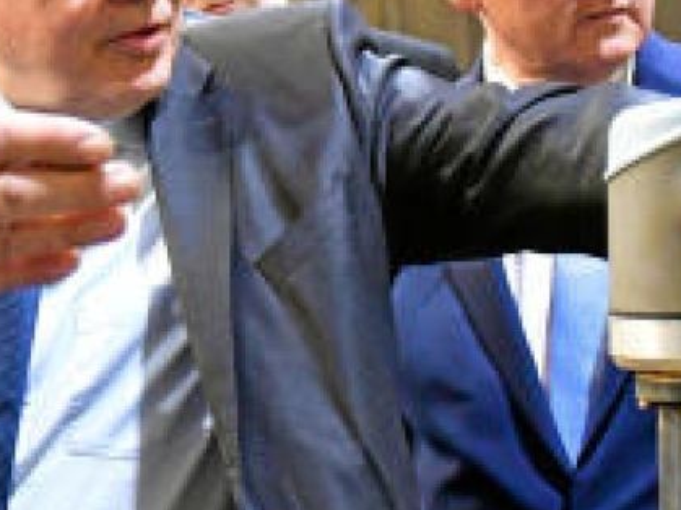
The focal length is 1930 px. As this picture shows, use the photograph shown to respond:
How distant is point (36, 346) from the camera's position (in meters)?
1.55

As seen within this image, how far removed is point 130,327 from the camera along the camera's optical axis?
1538 mm

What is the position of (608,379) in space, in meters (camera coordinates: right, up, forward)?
(0.23, -0.11, 1.74)

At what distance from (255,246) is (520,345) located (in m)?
0.37

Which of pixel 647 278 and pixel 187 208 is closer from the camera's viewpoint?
pixel 647 278

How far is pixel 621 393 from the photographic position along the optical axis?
1731mm

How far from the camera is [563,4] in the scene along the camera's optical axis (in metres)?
2.01

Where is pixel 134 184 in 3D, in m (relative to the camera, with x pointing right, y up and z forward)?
(-0.07, 0.03, 0.69)

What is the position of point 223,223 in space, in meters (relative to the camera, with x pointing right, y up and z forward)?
(-0.09, 0.02, 1.49)

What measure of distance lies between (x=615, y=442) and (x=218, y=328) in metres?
0.44

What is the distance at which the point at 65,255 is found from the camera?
70 centimetres

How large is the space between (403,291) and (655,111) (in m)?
1.14

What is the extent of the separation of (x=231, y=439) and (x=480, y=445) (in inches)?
14.5

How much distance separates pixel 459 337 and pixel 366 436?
33 centimetres

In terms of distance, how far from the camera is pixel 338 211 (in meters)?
1.49

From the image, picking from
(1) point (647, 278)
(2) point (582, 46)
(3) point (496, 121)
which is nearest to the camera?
(1) point (647, 278)

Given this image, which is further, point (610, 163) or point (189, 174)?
point (189, 174)

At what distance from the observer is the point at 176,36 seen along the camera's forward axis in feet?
5.32

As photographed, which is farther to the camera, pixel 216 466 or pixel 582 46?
pixel 582 46

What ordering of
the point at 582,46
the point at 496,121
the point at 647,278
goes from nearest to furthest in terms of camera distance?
1. the point at 647,278
2. the point at 496,121
3. the point at 582,46

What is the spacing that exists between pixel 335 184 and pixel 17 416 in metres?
0.31

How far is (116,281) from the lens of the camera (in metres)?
1.55

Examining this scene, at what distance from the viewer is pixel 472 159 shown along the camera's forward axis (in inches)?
57.1
